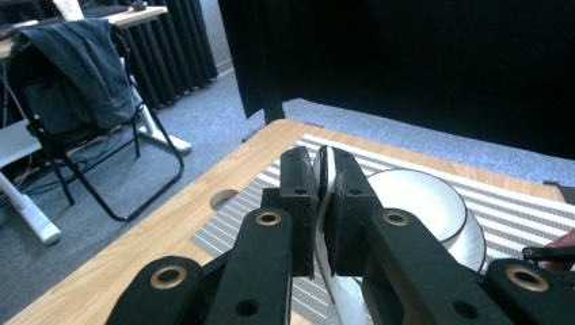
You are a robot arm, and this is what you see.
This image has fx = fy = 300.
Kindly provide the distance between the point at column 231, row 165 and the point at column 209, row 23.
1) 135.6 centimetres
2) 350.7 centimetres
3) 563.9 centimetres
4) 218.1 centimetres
4
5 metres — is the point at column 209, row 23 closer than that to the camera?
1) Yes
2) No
1
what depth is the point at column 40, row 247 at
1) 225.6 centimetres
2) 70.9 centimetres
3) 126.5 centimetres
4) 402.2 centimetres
3
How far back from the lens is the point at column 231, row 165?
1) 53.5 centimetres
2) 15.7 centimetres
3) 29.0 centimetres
1
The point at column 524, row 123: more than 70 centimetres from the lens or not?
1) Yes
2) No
1
